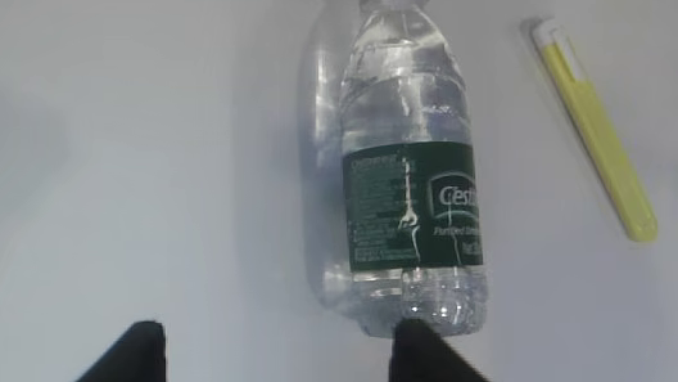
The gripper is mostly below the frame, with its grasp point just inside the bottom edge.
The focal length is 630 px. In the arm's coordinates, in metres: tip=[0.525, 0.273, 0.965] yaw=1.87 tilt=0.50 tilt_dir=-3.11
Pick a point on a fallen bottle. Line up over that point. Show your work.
Fallen bottle: at (408, 169)
Going straight down, the gripper lands at: (218, 306)
Error right in the picture: about 0.076 m
Error up in the picture: about 0.060 m
Picture right, in the arm's axes = (cos(yaw), sin(yaw)) = (cos(1.87), sin(1.87)) = (-0.295, 0.956)
Picture up, in the arm's axes = (-sin(yaw), cos(yaw)) = (-0.956, -0.295)
Move = error right * picture right + error up * picture up = 0.076 * (-0.295, 0.956) + 0.060 * (-0.956, -0.295) = (-0.080, 0.055) m
New position = tip + move = (0.525, 0.273) + (-0.080, 0.055) = (0.445, 0.328) m
Distance to move = sqrt((-0.080)^2 + 0.055^2) = 0.097 m
Lined up already (within 0.02 m)? 0.097 >= 0.02, so no
